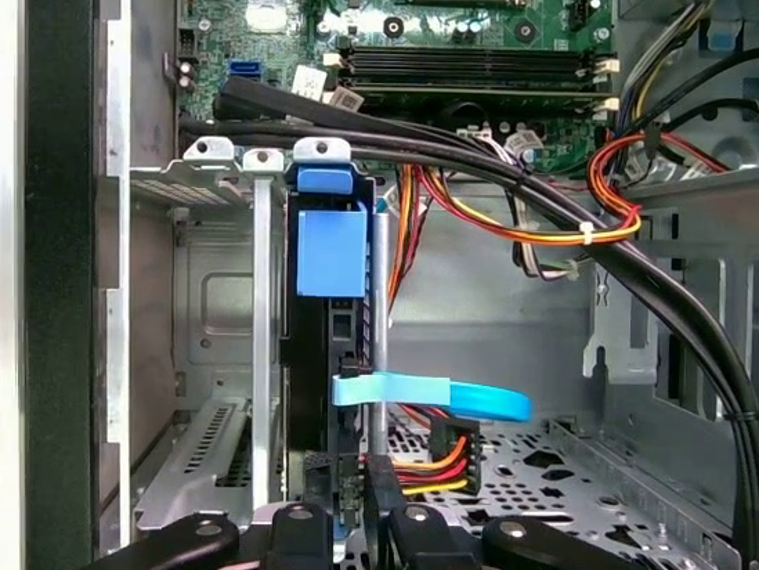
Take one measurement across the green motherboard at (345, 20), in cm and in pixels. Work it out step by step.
True span ≈ 24.3 cm
Edges: (180, 20), (611, 20)
Span in the image = 611 - 180 = 431 px
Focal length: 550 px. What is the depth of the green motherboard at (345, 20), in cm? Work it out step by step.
Depth = focal length · true span / span in the image = 550 · 24.3 / 431 = 31.0 cm
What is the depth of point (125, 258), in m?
0.156
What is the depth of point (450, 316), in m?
0.324
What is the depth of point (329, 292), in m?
0.165
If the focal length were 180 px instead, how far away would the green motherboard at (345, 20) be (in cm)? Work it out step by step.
Depth = focal length · true span / span in the image = 180 · 24.3 / 431 = 10.1 cm
